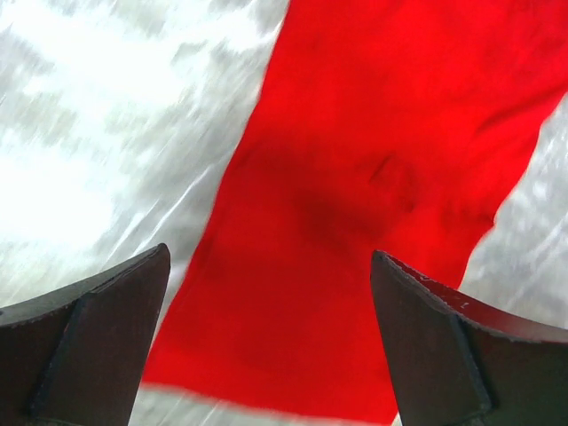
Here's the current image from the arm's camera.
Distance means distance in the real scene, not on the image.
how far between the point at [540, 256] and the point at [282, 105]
297mm.

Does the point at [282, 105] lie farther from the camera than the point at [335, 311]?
No.

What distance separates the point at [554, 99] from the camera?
275mm.

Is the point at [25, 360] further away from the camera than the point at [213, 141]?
No.

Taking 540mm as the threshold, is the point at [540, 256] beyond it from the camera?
No.

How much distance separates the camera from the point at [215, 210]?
228mm.

